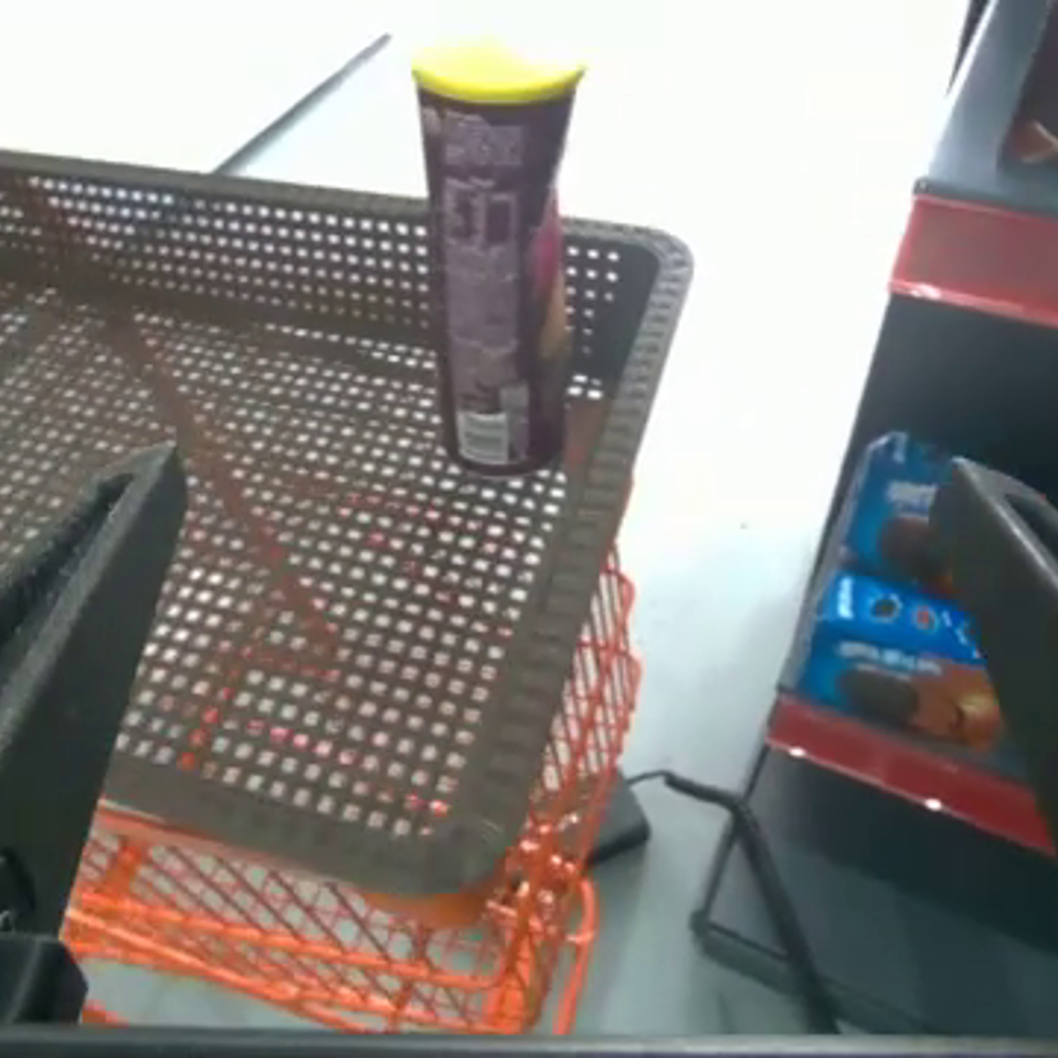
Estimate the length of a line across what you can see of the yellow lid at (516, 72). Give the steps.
Physical size ≈ 5.9 cm
Edges: (412, 72), (583, 72)
Size in the image = 583 - 412 = 171 px
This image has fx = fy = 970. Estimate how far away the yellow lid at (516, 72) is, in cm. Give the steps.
Distance from the camera = focal length × physical size / size in the image = 970 × 5.9 / 171 = 33.5 cm
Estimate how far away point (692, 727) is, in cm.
116.0
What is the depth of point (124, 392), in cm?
54.4
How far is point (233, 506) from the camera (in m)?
0.487
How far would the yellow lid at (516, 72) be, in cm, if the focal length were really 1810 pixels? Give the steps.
Distance from the camera = focal length × physical size / size in the image = 1810 × 5.9 / 171 = 62.5 cm
